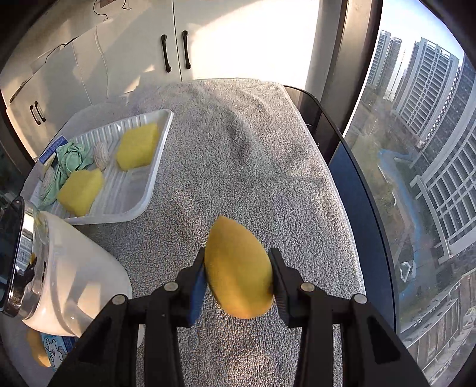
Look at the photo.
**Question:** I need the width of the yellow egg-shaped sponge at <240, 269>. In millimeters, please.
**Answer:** Approximately 36 millimeters

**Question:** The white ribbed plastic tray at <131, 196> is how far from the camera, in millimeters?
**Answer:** Approximately 187 millimeters

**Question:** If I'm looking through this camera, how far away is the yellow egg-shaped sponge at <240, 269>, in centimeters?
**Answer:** Approximately 8.9 centimeters

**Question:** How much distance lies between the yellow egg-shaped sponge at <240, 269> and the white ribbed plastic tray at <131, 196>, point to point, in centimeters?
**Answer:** Approximately 16.6 centimeters

